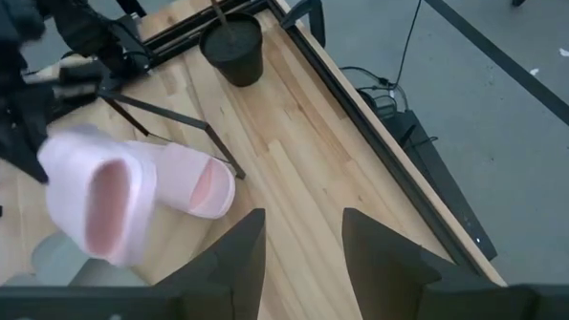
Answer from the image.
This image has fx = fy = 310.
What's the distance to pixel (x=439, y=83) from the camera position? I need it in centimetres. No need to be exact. 154 cm.
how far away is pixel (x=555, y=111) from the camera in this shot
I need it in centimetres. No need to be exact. Looks like 138 cm.
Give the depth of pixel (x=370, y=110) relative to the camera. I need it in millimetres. Somewhere near 562 mm.
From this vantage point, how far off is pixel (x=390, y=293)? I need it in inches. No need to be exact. The camera is 3 in from pixel (x=390, y=293).
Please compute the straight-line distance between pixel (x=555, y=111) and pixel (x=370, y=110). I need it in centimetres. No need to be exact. Approximately 133 cm.
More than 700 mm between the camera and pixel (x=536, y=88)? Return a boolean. True
